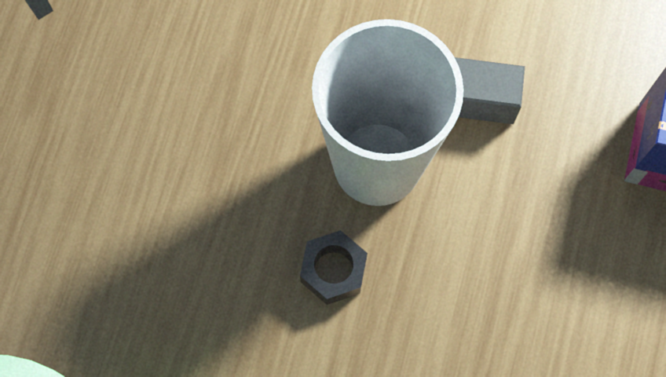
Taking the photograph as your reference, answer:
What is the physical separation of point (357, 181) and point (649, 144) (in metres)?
0.149

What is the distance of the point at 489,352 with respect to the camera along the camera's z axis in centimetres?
60.1

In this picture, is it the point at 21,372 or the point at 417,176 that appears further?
the point at 417,176

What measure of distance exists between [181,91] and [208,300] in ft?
0.391

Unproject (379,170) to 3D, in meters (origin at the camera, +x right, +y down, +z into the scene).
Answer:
(0.022, -0.009, 0.535)

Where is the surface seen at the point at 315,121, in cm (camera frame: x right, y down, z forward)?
(-1.0, -3.7, 63.7)

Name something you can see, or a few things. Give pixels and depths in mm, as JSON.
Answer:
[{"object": "block", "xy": [491, 90], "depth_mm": 612}, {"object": "nut", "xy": [326, 247], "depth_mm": 602}]

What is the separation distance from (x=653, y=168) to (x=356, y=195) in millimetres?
155

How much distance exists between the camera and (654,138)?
1.878ft

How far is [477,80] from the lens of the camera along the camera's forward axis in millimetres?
614

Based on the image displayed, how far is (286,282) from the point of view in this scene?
61.1 cm

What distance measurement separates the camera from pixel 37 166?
2.063 feet

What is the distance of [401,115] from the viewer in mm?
614

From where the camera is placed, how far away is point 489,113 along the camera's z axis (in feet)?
2.050

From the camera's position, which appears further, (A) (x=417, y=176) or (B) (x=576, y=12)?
(B) (x=576, y=12)

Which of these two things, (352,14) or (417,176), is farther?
(352,14)

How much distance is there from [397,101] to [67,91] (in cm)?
18.6

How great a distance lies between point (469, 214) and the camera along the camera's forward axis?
0.622 meters
